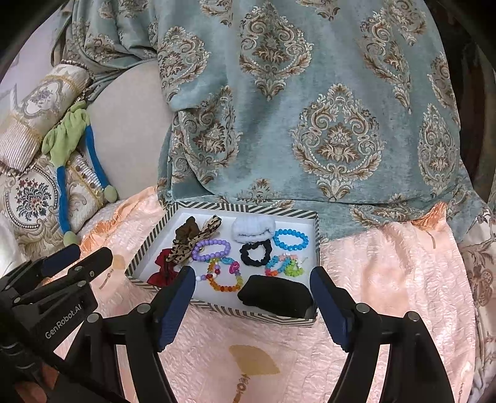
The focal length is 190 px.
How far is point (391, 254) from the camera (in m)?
0.294
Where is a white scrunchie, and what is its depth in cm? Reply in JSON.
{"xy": [250, 228], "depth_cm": 35.6}
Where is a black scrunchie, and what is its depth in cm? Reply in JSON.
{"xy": [266, 244], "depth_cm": 35.0}
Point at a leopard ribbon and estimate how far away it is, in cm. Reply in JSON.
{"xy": [181, 251], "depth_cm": 32.5}
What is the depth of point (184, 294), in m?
0.095
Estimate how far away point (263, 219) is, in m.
0.367
